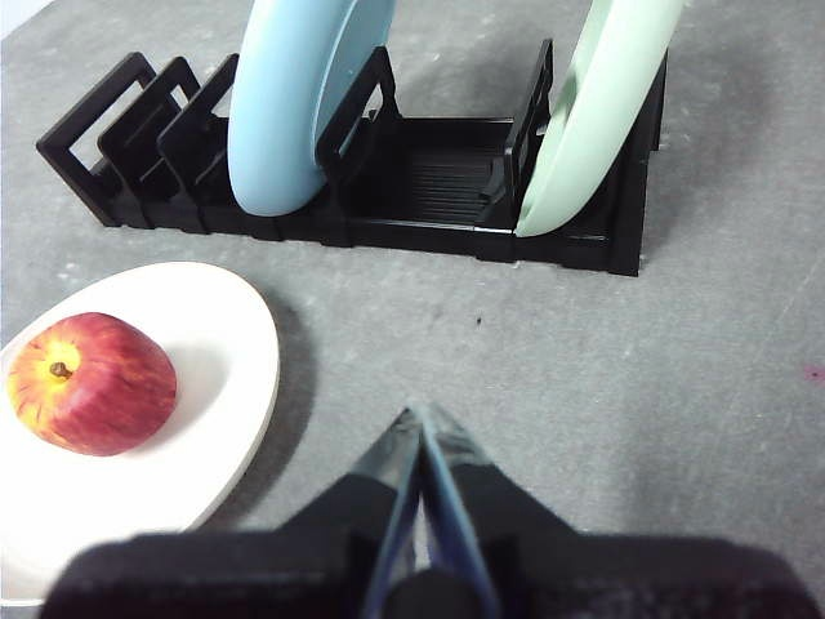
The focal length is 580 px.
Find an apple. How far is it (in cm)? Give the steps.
Pixel: (90, 382)
Opposite edges: (28, 343), (159, 430)
Size in pixels = √((159 - 28)² + (430 - 343)²) = 157 px
True size ≈ 7.5 cm
Depth = focal length × true size / size in pixels = 580 × 7.5 / 157 = 27.7 cm
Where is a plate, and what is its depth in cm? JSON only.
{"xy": [221, 388], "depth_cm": 33.2}
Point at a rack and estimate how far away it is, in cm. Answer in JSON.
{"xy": [426, 181], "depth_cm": 40.3}
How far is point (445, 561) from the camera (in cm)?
10.0
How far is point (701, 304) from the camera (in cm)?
29.8
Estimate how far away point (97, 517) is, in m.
0.29
